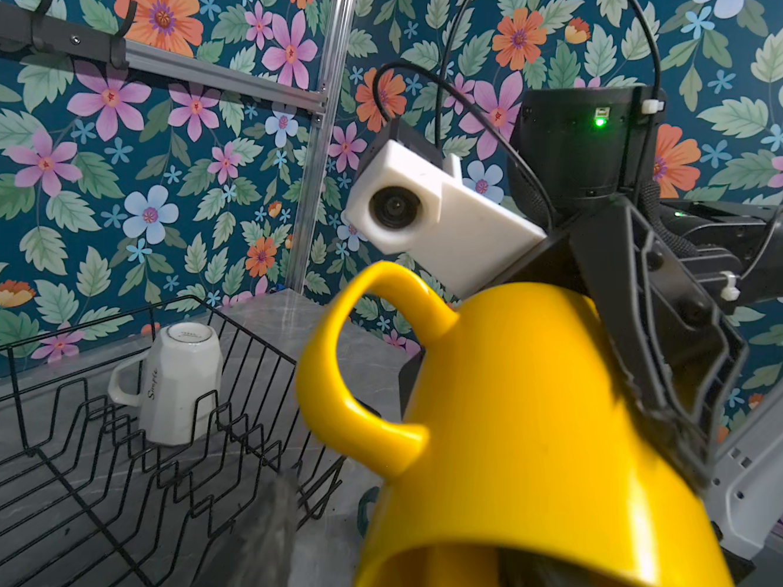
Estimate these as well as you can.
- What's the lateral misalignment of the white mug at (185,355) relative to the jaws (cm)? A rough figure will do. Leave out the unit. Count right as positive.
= -22
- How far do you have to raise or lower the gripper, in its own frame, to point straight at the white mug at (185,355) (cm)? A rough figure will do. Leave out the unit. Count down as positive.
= 17
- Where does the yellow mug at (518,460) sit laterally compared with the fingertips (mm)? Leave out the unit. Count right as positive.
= 27
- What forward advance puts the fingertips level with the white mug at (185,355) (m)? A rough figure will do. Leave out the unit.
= 0.28
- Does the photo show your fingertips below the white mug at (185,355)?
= yes
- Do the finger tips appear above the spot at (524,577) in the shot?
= yes
